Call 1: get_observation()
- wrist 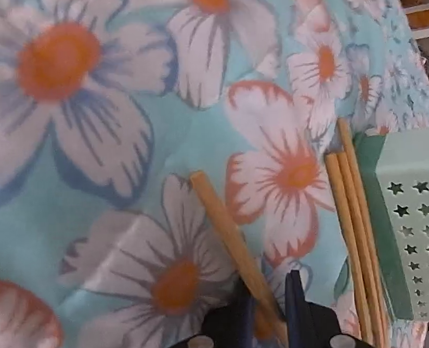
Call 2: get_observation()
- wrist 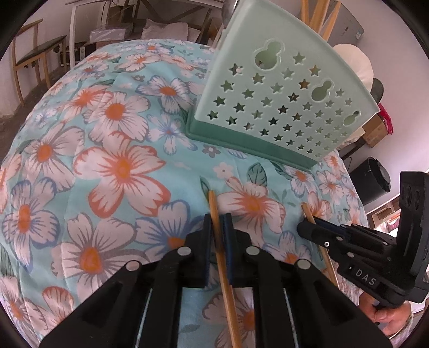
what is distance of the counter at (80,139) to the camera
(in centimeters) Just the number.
9.2
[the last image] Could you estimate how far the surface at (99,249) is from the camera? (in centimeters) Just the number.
7.5
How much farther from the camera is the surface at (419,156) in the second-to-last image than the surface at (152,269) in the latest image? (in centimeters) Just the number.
8.5
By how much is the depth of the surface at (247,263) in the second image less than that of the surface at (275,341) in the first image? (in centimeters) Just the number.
3.7
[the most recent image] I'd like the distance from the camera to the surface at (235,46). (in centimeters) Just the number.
8.2
